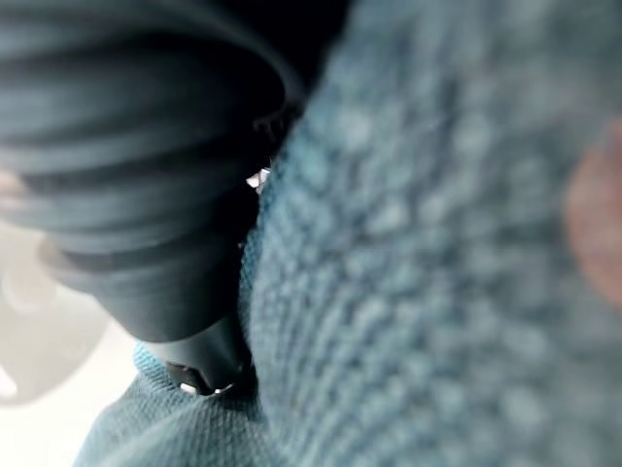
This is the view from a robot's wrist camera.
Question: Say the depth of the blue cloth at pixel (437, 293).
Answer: About 1.5 inches.

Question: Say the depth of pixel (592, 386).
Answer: About 1.2 inches.

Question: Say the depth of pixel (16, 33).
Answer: About 1.4 inches.

